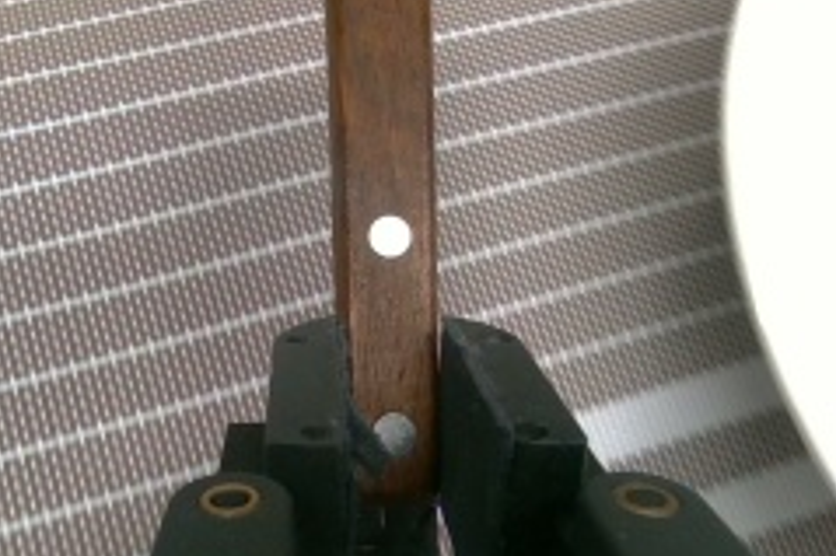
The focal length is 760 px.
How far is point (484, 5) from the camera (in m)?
0.175
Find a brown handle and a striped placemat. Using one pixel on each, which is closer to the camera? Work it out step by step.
Brown handle: pixel (379, 8), depth: about 9.9 cm
Striped placemat: pixel (96, 85), depth: about 16.0 cm
Depths: 9.9 < 16.0
Closer to the camera: brown handle
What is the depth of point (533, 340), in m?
0.156
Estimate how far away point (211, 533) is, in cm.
6.7
